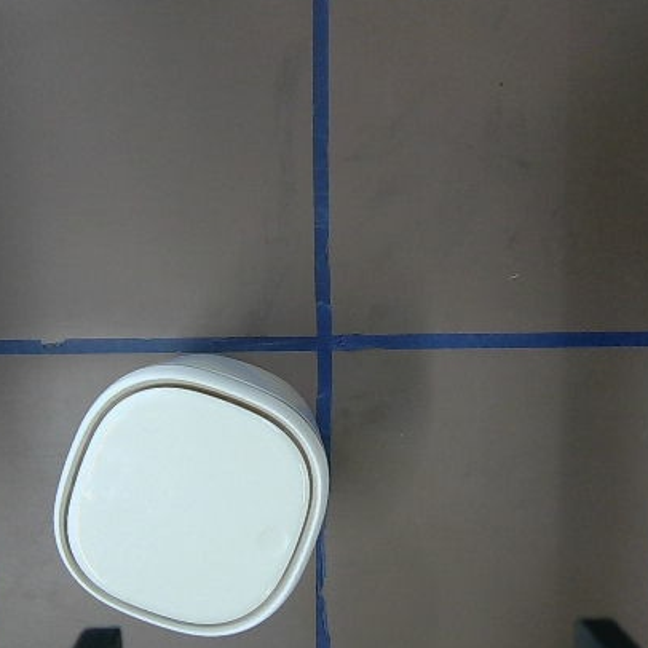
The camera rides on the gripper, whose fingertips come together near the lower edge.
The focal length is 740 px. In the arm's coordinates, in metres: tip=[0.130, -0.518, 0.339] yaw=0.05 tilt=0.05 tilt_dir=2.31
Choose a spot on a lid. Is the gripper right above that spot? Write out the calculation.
Lid: pixel (184, 514)
Spot straight below the gripper: (328, 465)
Gap right in the picture ≈ -0.072 m
Gap up in the picture ≈ -0.022 m
Picture right, in the arm's axes = (cos(yaw), sin(yaw)) = (cos(0.05), sin(0.05)) = (0.999, 0.050)
Picture up, in the arm's axes = (-sin(yaw), cos(yaw)) = (-0.050, 0.999)
Move = gap right × picture right + gap up × picture up = -0.072 × (0.999, 0.050) + (-0.022) × (-0.050, 0.999) = (-0.071, -0.026) m
New position = tip + move = (0.130, -0.518) + (-0.071, -0.026) = (0.059, -0.544) m
Length of the move = √((-0.071)² + (-0.026)²) = 0.076 m
Lined up (within 0.02 m)? 0.076 ≥ 0.02, so no
